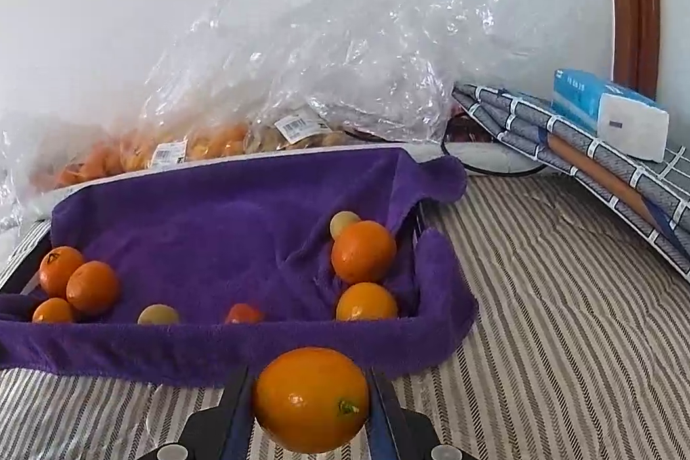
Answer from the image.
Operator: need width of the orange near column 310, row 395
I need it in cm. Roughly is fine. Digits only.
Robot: 3
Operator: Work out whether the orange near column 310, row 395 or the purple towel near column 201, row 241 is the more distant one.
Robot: purple towel
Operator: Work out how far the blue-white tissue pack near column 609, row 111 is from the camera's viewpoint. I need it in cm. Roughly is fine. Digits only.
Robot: 28
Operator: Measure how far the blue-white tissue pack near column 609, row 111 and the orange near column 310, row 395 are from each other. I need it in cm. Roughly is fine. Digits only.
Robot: 38
